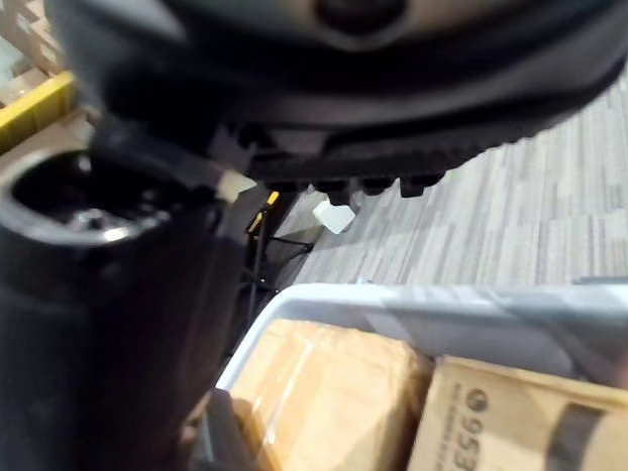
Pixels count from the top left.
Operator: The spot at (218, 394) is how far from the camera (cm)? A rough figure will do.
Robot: 14 cm
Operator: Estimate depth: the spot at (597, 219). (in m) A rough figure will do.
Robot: 0.70 m
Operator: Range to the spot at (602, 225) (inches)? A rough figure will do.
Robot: 27 in
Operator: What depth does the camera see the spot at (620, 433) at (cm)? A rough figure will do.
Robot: 9 cm
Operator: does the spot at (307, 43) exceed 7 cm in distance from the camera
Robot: no
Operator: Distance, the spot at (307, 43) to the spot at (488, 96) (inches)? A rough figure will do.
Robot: 1 in
